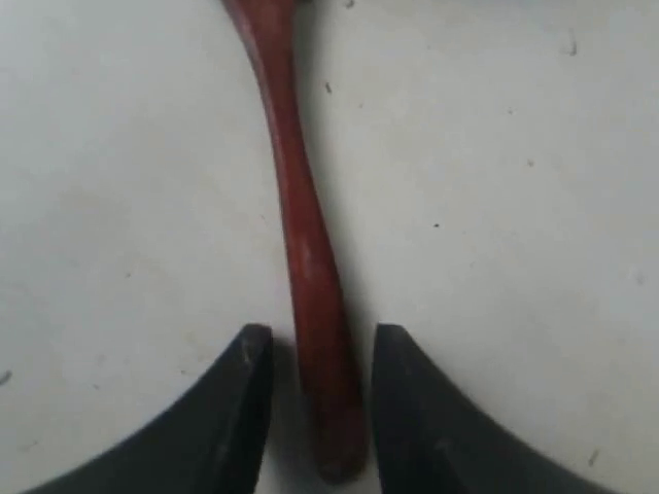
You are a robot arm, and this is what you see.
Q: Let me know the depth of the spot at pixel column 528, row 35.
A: 5.6 inches
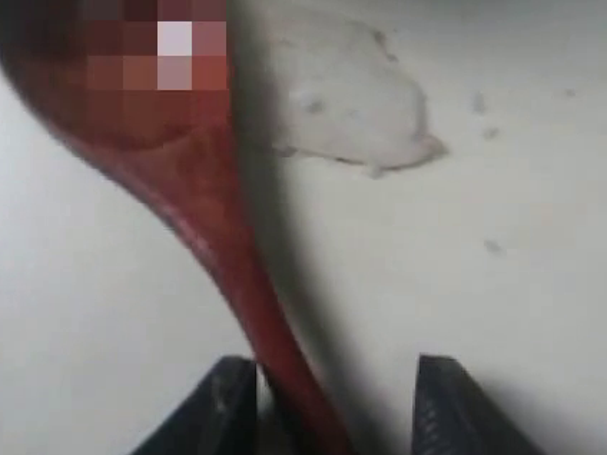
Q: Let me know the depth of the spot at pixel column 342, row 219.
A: 5.2 inches
